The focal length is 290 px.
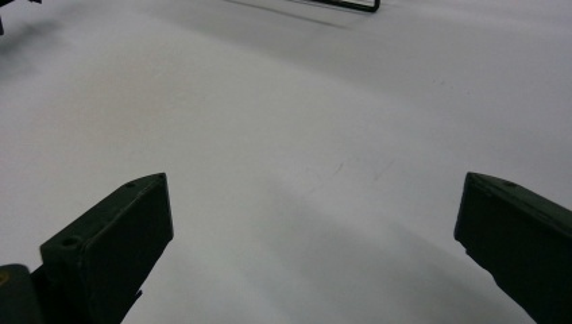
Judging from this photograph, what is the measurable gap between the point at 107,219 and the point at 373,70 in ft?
0.567

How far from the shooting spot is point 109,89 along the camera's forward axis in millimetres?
247

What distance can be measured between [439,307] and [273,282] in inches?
2.51

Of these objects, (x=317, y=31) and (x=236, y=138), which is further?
(x=317, y=31)

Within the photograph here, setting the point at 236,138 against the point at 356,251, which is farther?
the point at 236,138

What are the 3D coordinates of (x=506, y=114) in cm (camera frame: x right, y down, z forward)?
(11.3, -2.4, 14.8)

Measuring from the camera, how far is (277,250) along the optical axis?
0.434ft

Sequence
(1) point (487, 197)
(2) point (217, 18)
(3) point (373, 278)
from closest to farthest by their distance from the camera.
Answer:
1. (1) point (487, 197)
2. (3) point (373, 278)
3. (2) point (217, 18)

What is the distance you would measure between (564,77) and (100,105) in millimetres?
307

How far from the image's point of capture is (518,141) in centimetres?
13.8

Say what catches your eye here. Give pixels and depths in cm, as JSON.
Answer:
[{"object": "table", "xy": [304, 203], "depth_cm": 14.4}]

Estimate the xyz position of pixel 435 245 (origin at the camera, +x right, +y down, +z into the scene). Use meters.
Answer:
(0.061, 0.034, 0.119)

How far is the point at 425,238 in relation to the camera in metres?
0.122

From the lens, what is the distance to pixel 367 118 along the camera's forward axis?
6.57 inches

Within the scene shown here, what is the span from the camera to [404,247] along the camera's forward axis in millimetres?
121

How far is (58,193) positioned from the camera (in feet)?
0.609

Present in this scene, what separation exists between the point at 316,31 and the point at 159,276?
0.655 feet

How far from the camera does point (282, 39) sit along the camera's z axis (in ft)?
0.766
